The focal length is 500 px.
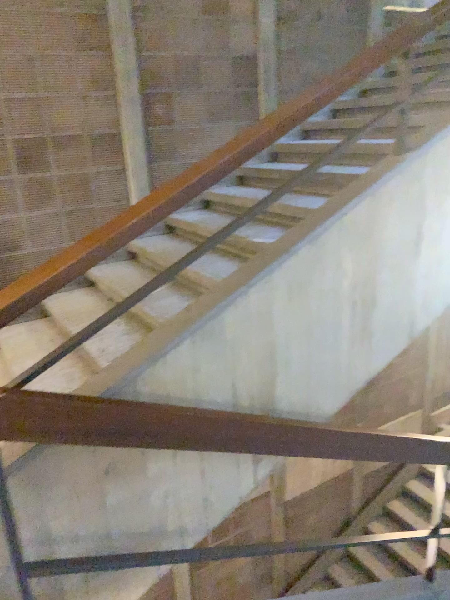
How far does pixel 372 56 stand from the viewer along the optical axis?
170 centimetres

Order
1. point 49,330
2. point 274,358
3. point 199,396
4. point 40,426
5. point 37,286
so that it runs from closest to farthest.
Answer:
point 40,426 → point 37,286 → point 199,396 → point 274,358 → point 49,330

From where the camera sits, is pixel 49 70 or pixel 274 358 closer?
pixel 274 358

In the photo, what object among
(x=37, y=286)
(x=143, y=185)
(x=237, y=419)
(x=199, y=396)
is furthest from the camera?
(x=143, y=185)

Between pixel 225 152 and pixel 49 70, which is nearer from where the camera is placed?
pixel 225 152

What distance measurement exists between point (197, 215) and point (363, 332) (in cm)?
197

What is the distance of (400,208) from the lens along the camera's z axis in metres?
1.89

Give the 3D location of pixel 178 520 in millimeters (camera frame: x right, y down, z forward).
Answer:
(-162, 803, 1763)

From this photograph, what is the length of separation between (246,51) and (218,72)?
294 mm

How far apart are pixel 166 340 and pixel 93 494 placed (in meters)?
0.53

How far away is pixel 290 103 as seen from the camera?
5.20 feet

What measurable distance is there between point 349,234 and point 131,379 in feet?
3.06

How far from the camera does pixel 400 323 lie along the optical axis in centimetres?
210

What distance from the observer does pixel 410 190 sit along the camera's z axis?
73.5 inches

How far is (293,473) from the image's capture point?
80.1 inches

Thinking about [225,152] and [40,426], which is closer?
[40,426]

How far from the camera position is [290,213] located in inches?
107

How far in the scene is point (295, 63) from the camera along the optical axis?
4.23 m

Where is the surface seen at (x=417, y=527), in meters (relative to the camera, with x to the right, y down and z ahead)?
(0.91, 1.11, 2.36)

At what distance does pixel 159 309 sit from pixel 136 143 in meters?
1.67

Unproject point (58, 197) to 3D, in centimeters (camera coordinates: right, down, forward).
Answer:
(-116, -68, 350)

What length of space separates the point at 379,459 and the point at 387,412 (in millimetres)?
305

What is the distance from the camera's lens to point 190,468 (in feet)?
5.71
